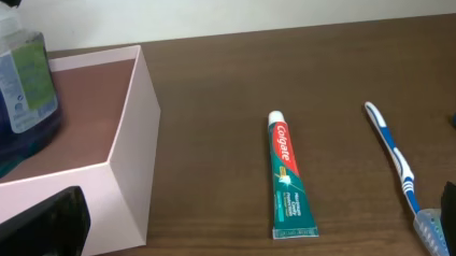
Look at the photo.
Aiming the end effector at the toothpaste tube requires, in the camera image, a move down.
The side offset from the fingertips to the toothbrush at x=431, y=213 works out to 4.5 centimeters to the right.
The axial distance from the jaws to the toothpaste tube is 12.6 centimeters.
